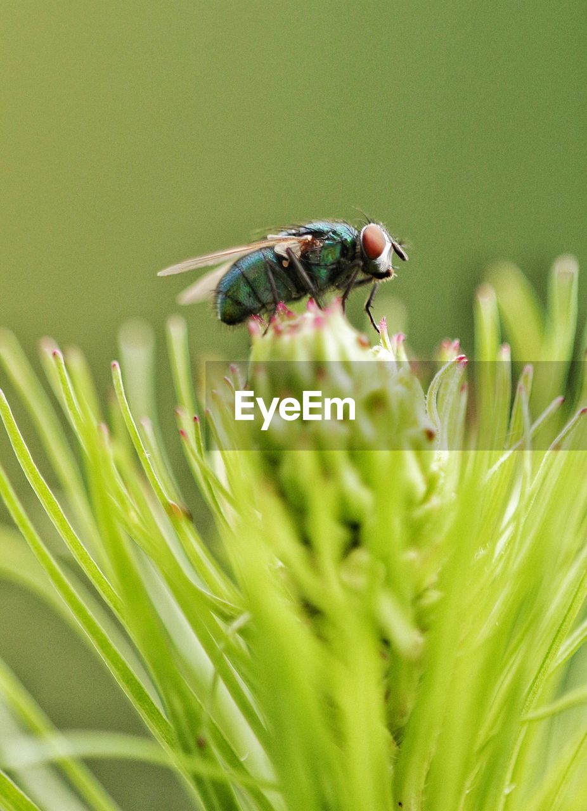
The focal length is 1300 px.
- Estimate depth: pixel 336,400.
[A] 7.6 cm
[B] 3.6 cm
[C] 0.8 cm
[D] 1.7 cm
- B
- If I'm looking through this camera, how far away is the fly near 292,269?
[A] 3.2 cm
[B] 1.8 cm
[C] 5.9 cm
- C
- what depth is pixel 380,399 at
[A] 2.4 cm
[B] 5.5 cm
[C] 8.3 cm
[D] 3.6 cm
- D
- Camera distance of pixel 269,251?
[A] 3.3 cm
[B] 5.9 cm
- B
